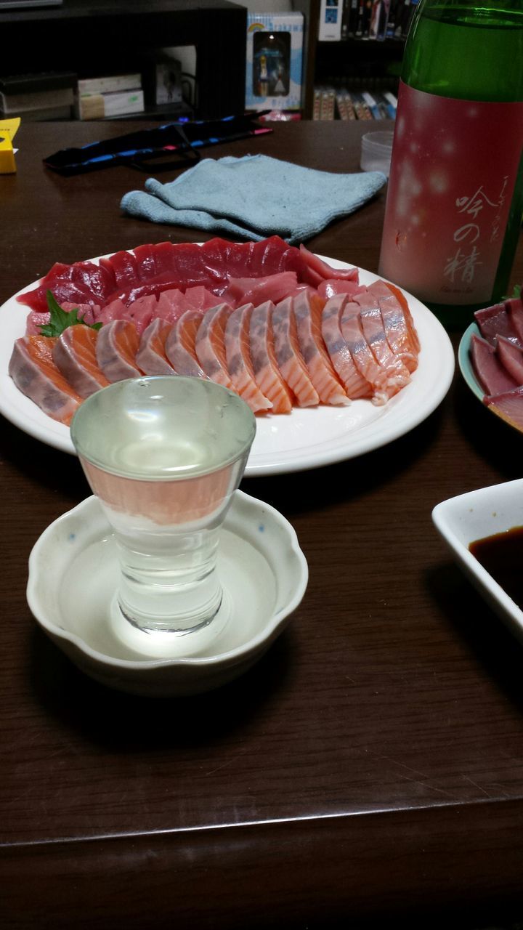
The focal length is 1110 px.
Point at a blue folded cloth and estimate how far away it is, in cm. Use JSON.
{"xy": [253, 198], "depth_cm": 85.7}
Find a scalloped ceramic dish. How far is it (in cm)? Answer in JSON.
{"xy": [166, 673], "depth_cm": 39.9}
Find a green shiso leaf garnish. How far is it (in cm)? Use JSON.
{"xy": [62, 318], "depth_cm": 60.9}
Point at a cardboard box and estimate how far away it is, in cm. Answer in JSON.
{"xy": [274, 60], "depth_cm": 172.2}
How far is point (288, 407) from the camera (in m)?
0.58
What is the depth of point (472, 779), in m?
0.41
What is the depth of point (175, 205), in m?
0.84
